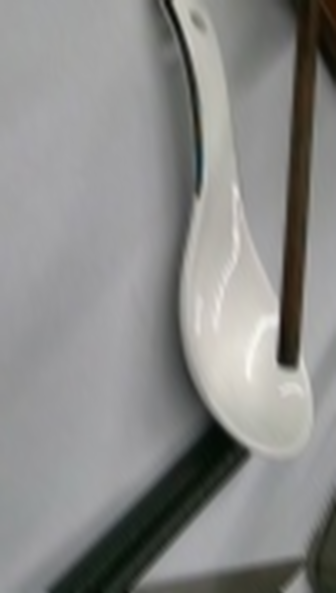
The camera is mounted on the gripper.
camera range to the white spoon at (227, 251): 19.5 centimeters
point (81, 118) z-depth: 17.6 centimeters
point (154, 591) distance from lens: 18.1 centimeters
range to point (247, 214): 22.1 centimeters
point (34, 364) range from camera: 16.2 centimeters
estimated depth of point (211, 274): 18.9 centimeters
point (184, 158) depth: 20.3 centimeters
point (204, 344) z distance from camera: 18.0 centimeters
